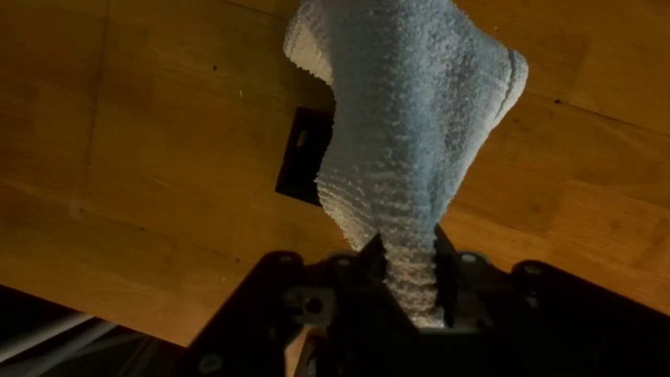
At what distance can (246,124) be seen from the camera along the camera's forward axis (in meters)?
0.472

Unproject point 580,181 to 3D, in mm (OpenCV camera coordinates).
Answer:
(282, -10, 446)

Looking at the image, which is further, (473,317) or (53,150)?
(53,150)

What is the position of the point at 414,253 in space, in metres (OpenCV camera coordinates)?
(0.029, 0.023, 0.140)

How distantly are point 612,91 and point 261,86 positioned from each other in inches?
15.61

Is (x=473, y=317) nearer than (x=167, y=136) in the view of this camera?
Yes

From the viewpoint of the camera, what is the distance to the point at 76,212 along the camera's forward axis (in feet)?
1.706

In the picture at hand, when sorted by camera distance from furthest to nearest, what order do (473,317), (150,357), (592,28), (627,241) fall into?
(150,357) > (627,241) > (592,28) > (473,317)

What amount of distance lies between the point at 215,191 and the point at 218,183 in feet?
0.038

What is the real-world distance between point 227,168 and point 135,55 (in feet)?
0.576

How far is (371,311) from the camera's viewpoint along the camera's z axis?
0.312ft

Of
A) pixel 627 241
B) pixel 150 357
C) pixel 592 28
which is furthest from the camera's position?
pixel 150 357

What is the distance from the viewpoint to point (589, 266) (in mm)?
463

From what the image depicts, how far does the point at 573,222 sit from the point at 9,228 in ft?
2.431

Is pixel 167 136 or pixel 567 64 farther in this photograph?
pixel 167 136

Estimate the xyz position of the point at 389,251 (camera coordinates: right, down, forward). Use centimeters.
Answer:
(1.9, 2.2, 14.1)

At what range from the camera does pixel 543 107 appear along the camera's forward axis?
434 mm

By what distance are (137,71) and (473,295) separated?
49.7 centimetres

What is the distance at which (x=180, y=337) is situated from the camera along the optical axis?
0.541m

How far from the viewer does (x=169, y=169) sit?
1.619 ft

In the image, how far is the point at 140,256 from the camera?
1.713 ft

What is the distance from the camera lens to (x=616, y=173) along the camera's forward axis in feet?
1.443

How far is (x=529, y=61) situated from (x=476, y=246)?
0.726 feet
